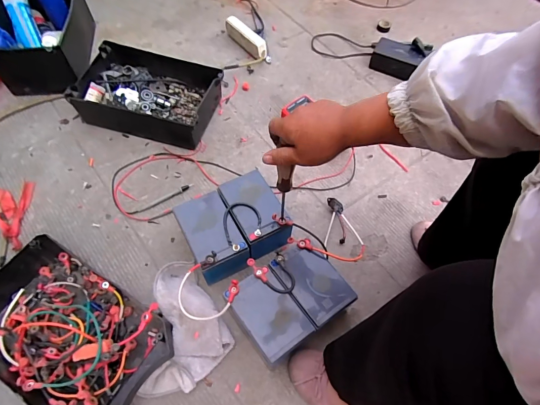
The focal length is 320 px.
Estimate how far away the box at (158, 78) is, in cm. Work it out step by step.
Edge pixels: (66, 91), (207, 127)
Physical size ≈ 38.5 cm
Apparent size = √((207 − 66)² + (127 − 91)²) = 146 px
Distance from the camera = focal length × physical size / apparent size = 320 × 38.5 / 146 = 84.4 cm
